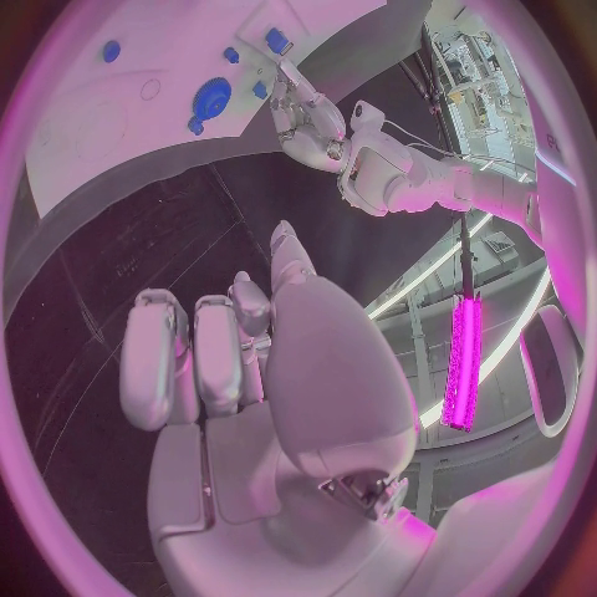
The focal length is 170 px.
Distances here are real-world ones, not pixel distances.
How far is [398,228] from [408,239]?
0.137 meters

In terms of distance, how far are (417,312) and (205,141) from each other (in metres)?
3.121

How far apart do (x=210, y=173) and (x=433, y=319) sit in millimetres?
3496

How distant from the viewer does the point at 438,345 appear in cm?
216.2

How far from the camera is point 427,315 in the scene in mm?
2527

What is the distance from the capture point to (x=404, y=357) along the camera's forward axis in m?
2.510

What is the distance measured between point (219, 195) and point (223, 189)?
3.1cm

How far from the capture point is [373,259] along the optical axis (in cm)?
118.9

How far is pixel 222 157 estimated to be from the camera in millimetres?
355

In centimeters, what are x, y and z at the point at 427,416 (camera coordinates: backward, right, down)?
(-99.4, 110.3, 78.0)

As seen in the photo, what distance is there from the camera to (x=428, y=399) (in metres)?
1.607

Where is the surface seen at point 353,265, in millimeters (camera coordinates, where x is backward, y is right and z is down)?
(-1215, 455, -200)

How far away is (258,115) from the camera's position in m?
0.295

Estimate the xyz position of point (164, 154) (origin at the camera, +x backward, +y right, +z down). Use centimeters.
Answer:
(-18.9, -21.4, -19.1)

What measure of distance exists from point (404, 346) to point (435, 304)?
34.59 inches

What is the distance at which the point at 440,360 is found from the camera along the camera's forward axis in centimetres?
213.7

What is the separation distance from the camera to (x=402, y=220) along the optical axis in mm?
1040

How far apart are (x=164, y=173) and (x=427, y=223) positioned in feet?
5.180
